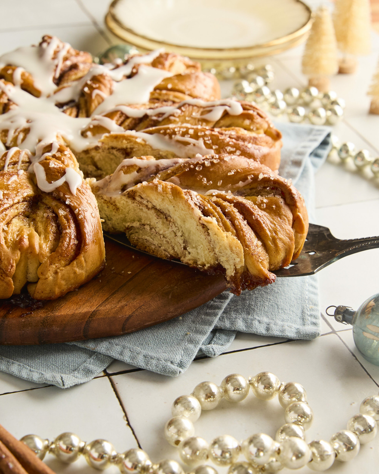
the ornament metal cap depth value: 17.4 in.
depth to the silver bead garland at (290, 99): 26.1 in.
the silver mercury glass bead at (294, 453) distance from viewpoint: 14.8 in.
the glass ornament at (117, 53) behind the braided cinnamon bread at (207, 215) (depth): 8.1 in.
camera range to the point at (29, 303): 17.2 in.
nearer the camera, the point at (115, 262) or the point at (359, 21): The point at (115, 262).
